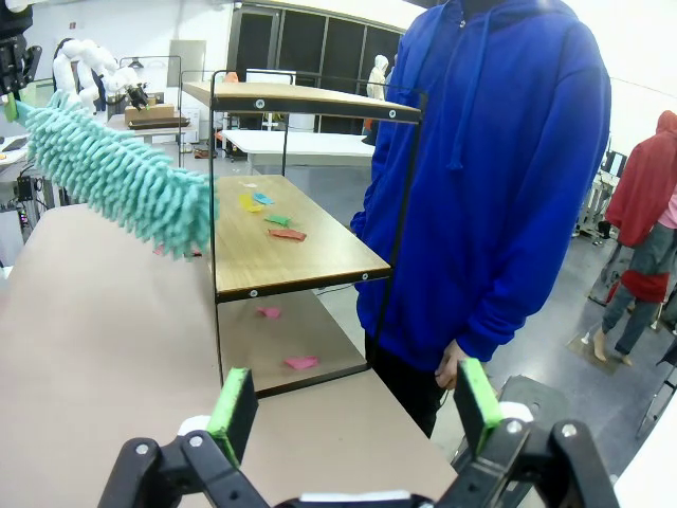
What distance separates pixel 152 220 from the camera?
37.9cm

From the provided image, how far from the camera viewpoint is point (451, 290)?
569mm

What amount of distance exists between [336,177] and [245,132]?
2.14m

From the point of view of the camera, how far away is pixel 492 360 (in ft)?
6.03

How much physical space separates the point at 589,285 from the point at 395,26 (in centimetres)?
546.9

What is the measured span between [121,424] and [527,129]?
2.046 ft

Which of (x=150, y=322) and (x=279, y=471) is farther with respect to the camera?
(x=150, y=322)

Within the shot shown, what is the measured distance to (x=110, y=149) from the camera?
1.149 ft

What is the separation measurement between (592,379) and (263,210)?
202.6 centimetres

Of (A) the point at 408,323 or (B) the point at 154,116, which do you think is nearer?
(A) the point at 408,323

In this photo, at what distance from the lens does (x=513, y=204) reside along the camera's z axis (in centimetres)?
47.9

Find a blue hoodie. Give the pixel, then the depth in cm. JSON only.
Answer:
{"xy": [497, 191], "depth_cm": 48.0}

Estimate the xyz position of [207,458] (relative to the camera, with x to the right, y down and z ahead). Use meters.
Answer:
(-0.037, 0.055, 0.093)

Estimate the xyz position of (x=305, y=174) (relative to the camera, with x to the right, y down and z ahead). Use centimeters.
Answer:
(-37.3, -97.9, 405.2)

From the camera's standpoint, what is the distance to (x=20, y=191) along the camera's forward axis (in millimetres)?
1646

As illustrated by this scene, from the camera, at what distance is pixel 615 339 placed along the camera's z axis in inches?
81.65

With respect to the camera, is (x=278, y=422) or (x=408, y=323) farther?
(x=408, y=323)

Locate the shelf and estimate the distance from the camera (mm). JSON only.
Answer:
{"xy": [302, 363], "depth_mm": 509}

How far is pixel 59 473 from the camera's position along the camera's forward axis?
28.2 cm
